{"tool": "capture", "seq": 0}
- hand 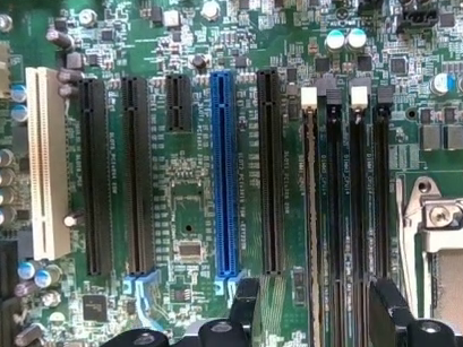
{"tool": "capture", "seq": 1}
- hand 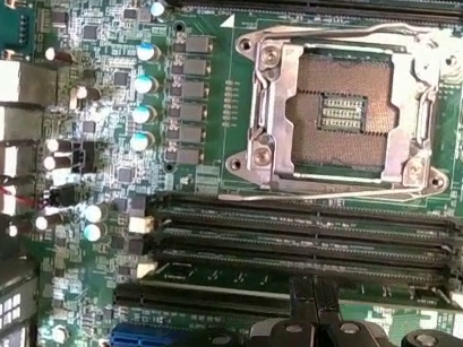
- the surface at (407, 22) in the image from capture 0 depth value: 18 cm
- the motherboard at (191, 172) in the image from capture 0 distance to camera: 21 cm
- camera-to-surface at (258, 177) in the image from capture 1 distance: 21 cm
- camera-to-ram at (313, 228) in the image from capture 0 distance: 20 cm
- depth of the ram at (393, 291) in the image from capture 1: 19 cm
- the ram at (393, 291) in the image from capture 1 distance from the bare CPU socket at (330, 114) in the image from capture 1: 9 cm
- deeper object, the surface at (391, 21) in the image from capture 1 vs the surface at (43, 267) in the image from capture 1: the surface at (43, 267) in the image from capture 1
